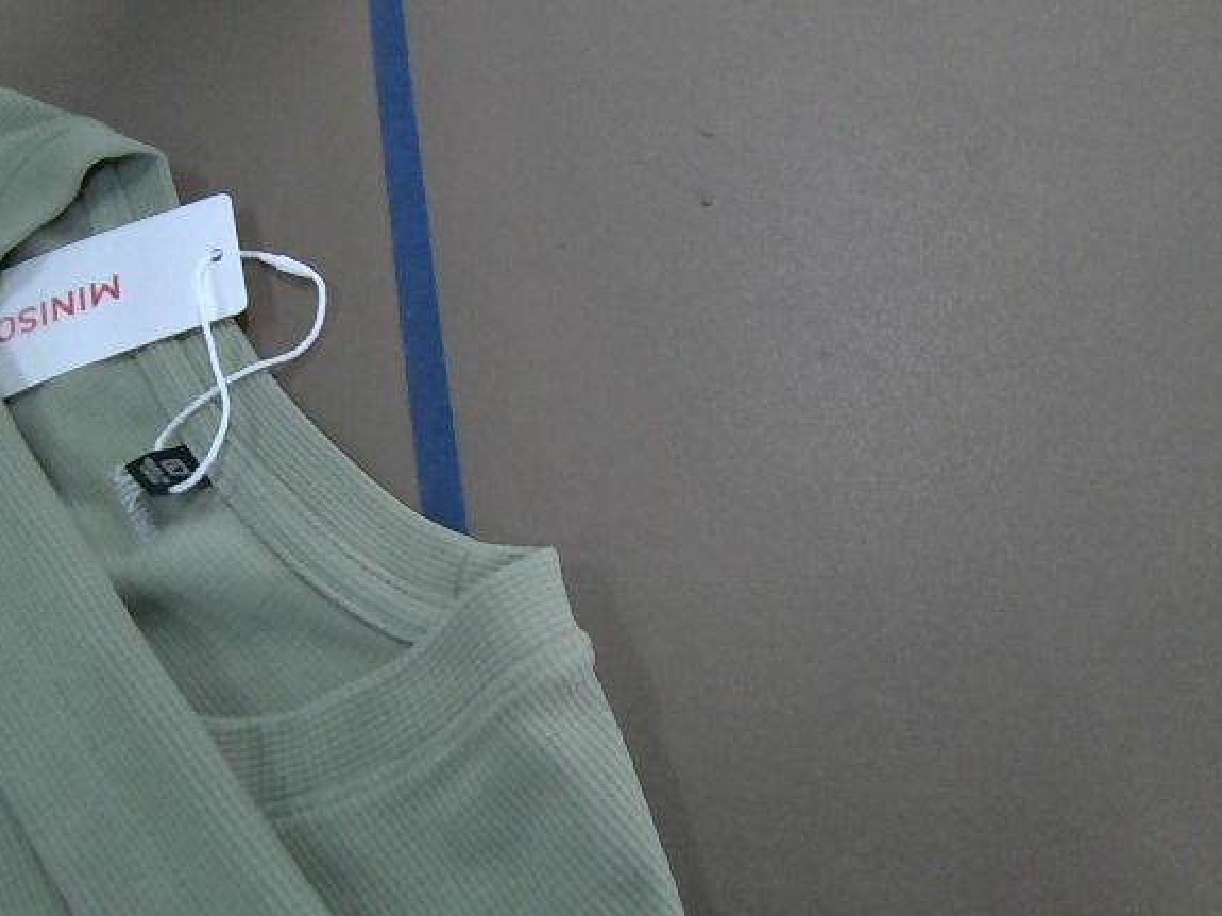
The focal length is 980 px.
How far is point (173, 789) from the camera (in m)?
0.206
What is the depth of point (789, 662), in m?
0.196
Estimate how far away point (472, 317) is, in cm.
24.0
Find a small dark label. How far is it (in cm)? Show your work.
Pixel: (156, 468)
Opposite edges: (140, 485), (182, 447)
Apparent size = √((182 − 140)² + (485 − 447)²) = 57 px
Actual size ≈ 1.4 cm
Distance = focal length × actual size ÷ apparent size = 980 × 1.4 ÷ 57 = 24.1 cm
